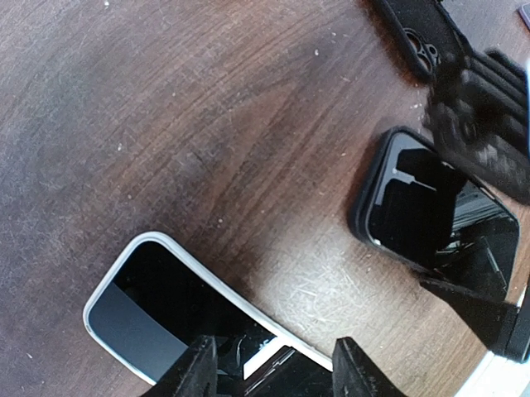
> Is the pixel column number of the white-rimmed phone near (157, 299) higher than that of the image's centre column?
no
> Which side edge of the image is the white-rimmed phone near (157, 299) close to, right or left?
left
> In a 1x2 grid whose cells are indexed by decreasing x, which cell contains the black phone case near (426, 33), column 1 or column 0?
column 0
